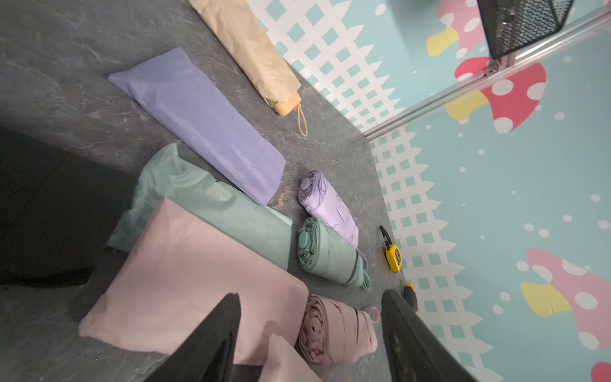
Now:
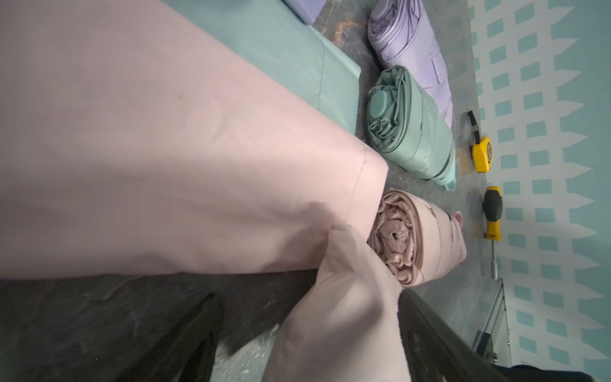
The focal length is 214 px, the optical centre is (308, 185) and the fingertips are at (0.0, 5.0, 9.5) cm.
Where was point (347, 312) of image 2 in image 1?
out of view
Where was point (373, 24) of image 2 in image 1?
[301, 191]
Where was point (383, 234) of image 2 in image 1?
[307, 328]
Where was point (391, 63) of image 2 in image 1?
[312, 213]
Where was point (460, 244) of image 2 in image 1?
[369, 334]
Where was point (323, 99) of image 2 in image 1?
[269, 243]
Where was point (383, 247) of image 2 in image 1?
[307, 338]
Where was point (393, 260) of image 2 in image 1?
[313, 347]
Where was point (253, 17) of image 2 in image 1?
[234, 208]
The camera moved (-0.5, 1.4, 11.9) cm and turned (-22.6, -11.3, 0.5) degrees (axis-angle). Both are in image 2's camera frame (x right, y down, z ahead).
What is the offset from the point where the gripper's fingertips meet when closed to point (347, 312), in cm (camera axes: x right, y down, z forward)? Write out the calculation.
Same point in image 1: out of view, so can't triangulate
Depth by eye ~ 11.0 cm
Right of the camera ~ 2.0 cm
Down from the camera ~ 6.1 cm
Offset = (right, down, depth) - fingertips = (2.0, 6.1, 11.0) - (0.0, 5.0, 9.5) = (2.0, 1.1, 1.5) cm
Would closing now pinch that exact spot? maybe
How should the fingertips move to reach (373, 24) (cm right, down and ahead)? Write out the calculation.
Same point in image 1: (301, 191)
Lens distortion: small, but non-square pixels can throw off triangulation
Depth by eye ~ 19.1 cm
Right of the camera ~ 5.8 cm
Down from the camera ~ -13.5 cm
Offset = (right, down, depth) - fingertips = (5.8, -13.5, 19.1) - (0.0, 5.0, 9.5) = (5.8, -18.5, 9.6) cm
Would closing now pinch that exact spot? no
